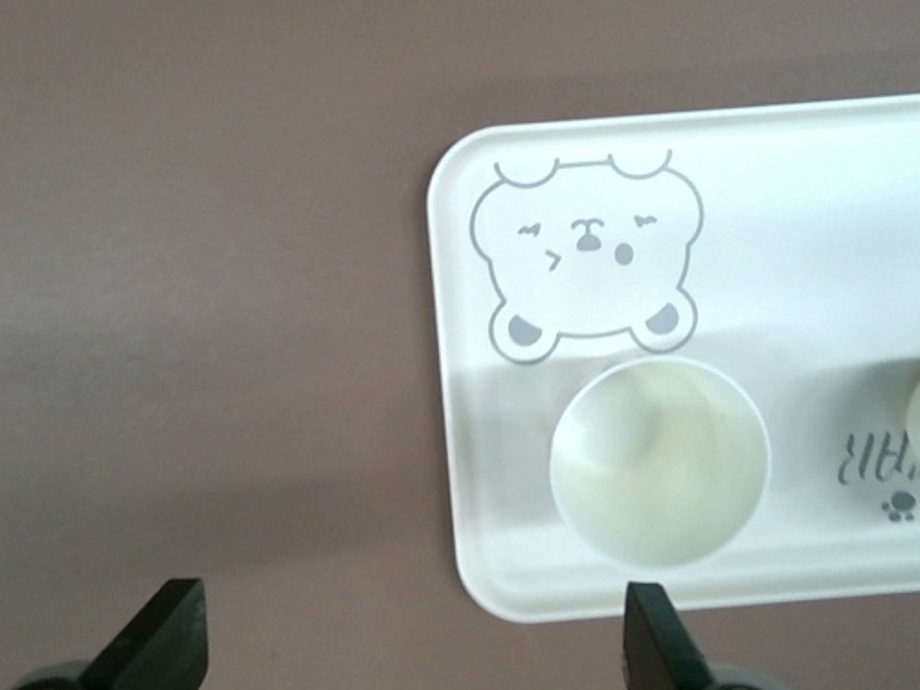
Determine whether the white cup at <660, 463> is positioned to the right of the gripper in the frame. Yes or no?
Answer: Yes.
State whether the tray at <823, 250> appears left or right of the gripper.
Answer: Right.
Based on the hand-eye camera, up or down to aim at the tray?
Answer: Up.
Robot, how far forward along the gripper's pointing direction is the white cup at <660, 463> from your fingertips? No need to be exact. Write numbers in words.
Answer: Six inches.
